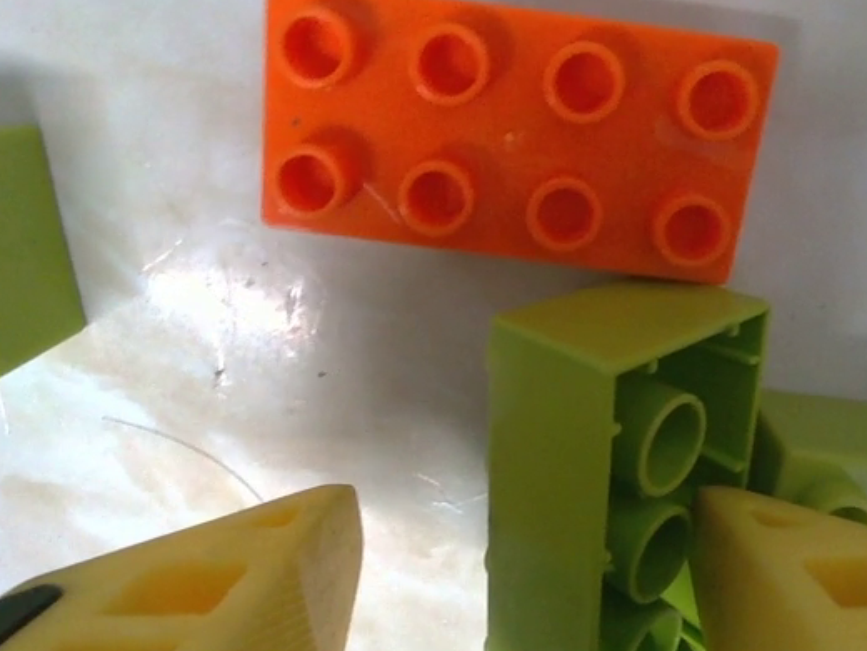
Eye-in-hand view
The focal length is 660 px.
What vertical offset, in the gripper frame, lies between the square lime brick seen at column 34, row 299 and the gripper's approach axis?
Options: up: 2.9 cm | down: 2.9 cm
up: 2.9 cm
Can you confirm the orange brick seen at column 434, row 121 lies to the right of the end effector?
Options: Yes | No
No
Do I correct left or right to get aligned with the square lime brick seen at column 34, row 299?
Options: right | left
left
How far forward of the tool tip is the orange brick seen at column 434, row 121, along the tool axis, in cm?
1.3 cm
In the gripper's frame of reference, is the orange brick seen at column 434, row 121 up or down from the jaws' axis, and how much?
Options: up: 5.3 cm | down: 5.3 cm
up: 5.3 cm
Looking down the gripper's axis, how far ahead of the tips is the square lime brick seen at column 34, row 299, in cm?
1.2 cm
